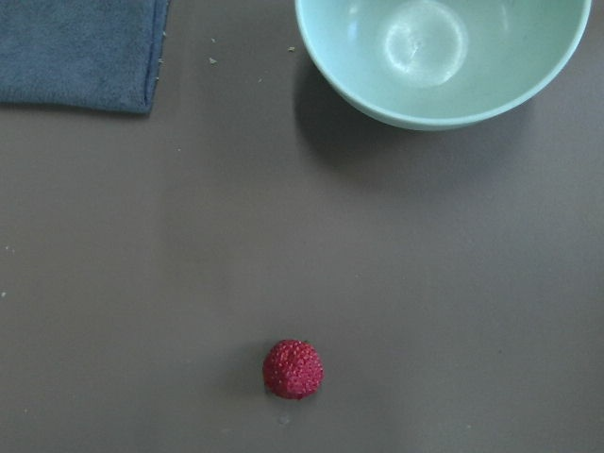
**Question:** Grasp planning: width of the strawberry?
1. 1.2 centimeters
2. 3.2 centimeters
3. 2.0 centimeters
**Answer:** 2

